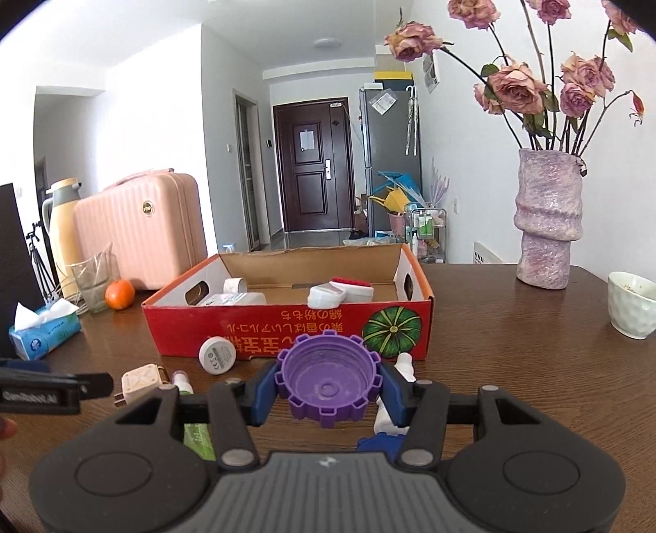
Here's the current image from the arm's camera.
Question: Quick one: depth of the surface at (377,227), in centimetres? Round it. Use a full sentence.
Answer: From where the picture was taken, the surface at (377,227) is about 304 cm away.

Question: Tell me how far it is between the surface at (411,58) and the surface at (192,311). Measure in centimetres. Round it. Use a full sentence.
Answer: The Euclidean distance from the surface at (411,58) to the surface at (192,311) measures 43 cm.

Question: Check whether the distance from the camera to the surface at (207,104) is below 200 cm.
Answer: No.

